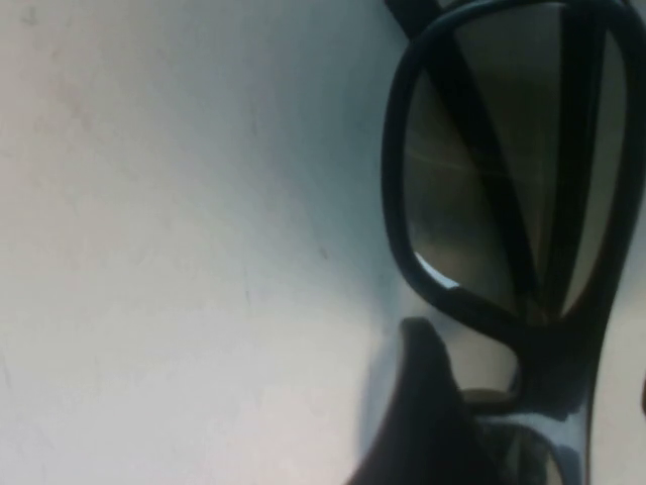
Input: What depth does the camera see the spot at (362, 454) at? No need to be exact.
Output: 0.16 meters
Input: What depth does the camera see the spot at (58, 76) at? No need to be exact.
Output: 0.13 meters
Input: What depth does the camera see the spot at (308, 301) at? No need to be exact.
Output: 0.15 meters
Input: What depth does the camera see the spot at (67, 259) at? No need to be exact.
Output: 0.14 meters
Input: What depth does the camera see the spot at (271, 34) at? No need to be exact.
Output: 0.13 meters
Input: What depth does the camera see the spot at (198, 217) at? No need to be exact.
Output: 0.14 meters
